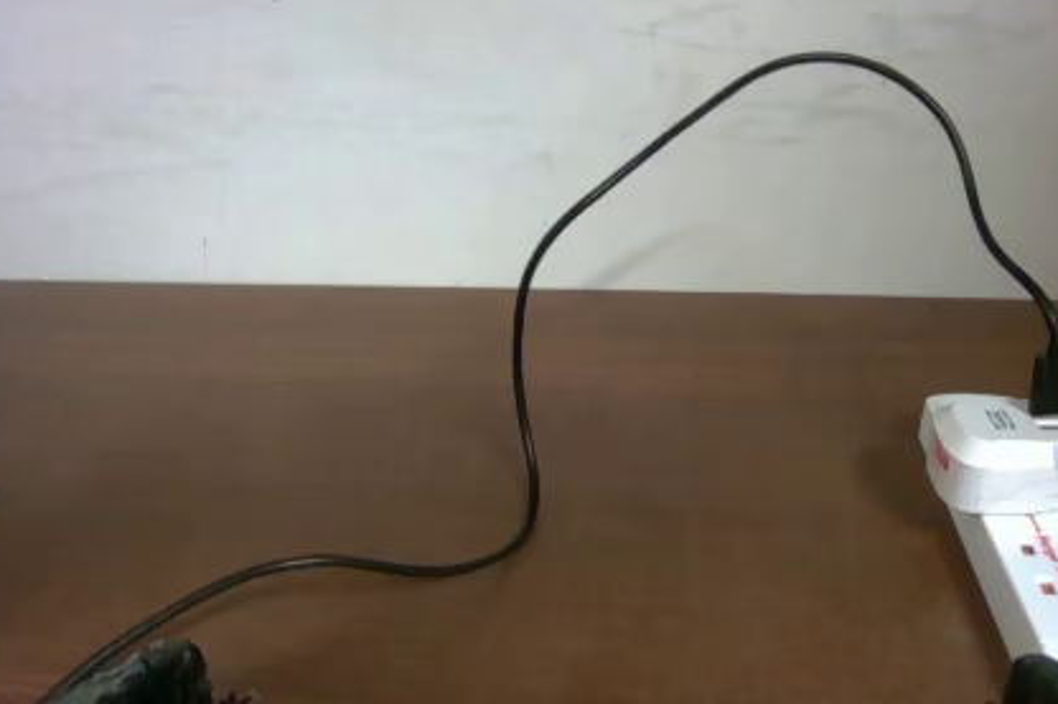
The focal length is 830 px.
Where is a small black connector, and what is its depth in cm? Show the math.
Position in the image: (1056, 364)
Opposite edges: (1048, 414), (1057, 344)
Size in the image = √((1057 - 1048)² + (414 - 344)²) = 71 px
True size ≈ 3.1 cm
Distance from the camera = focal length × true size / size in the image = 830 × 3.1 / 71 = 36.2 cm
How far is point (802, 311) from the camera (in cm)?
59.6
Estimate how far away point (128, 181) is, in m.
0.611
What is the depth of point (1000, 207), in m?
0.579
